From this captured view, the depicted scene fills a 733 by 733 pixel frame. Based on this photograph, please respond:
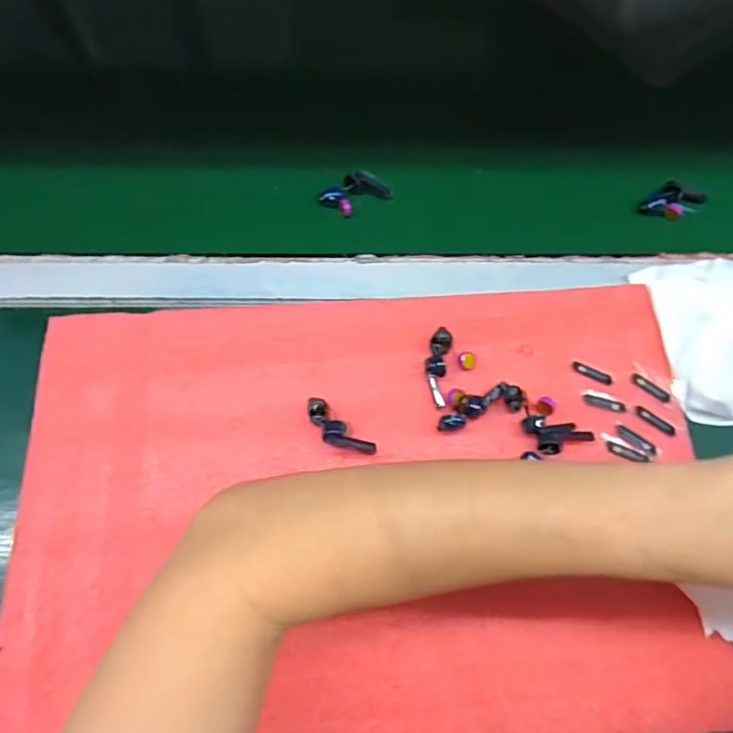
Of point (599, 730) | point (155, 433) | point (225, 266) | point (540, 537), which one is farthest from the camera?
point (225, 266)

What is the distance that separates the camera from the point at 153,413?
0.357m

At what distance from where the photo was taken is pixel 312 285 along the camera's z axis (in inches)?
16.13

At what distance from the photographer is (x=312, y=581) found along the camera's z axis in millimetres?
217

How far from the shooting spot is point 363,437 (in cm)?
35.3

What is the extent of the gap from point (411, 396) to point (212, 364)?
0.131 meters

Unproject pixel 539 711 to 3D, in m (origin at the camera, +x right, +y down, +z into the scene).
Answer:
(0.092, 0.183, 0.302)

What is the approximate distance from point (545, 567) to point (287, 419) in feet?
0.633

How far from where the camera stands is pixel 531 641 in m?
0.313

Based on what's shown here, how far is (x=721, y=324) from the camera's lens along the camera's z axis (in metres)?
0.373

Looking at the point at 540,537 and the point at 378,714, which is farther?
the point at 378,714

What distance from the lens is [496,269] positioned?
1.347 feet

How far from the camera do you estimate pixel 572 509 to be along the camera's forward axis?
0.690 ft

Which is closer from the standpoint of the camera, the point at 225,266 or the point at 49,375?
the point at 49,375

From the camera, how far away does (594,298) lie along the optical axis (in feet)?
1.313

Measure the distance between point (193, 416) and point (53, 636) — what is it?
141 mm

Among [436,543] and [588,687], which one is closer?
[436,543]

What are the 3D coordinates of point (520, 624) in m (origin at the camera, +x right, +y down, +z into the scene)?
(0.086, 0.143, 0.316)

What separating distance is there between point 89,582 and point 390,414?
0.655 feet

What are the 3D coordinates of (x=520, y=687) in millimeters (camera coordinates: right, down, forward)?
(83, 173, 306)

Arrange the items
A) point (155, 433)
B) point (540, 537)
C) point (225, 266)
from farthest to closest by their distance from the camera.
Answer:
point (225, 266)
point (155, 433)
point (540, 537)

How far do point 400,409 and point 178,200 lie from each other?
0.652 m
